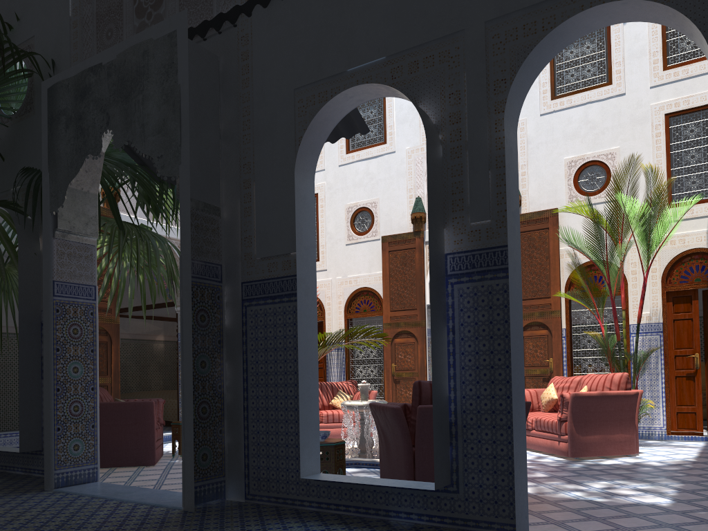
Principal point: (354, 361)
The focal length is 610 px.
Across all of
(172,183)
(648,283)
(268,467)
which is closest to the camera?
(268,467)

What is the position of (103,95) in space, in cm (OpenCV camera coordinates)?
(-134, -142, 325)

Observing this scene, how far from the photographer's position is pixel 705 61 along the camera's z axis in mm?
5989

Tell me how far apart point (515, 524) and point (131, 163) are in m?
3.57

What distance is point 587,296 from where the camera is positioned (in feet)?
19.4

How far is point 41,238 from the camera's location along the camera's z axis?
160 inches

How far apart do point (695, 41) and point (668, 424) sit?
4956 millimetres

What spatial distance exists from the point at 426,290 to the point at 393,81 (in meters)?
5.08

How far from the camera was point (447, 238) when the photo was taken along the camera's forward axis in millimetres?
2454

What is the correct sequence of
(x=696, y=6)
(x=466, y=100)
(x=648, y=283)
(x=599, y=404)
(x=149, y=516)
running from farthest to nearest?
(x=648, y=283), (x=599, y=404), (x=149, y=516), (x=466, y=100), (x=696, y=6)

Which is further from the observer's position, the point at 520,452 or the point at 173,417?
the point at 173,417

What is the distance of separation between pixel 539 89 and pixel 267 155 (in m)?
5.09

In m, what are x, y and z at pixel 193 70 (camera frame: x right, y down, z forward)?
(-0.80, -1.45, 3.02)

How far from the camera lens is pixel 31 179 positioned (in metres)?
4.02

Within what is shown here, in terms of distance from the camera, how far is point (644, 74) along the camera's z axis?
6.30 meters

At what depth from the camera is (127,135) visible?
123 inches

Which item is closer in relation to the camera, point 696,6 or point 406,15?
point 696,6

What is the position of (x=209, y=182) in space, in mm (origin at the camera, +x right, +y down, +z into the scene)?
(-739, -909, 3088)

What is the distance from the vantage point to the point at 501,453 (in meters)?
2.32

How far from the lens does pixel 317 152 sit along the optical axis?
9.15 ft

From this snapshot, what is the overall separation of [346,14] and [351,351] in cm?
571

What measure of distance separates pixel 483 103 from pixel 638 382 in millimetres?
4774

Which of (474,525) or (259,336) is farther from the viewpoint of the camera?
(259,336)
